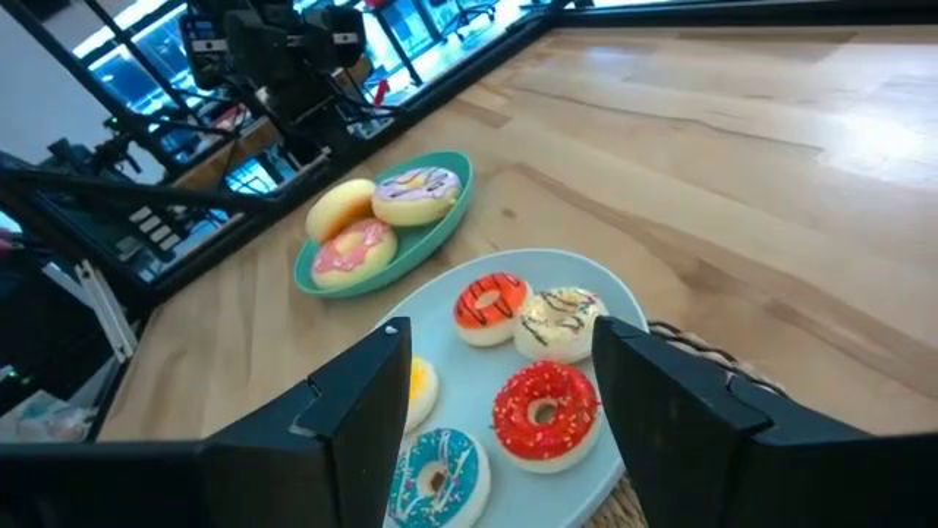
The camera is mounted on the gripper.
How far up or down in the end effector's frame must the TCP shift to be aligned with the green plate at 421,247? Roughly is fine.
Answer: Down 0.07 metres.
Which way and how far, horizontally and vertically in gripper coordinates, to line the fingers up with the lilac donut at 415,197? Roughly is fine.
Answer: Left 0.05 metres and down 0.04 metres.
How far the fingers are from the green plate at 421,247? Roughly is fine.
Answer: 0.27 metres.
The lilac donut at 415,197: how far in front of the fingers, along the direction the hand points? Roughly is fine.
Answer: 0.31 metres.
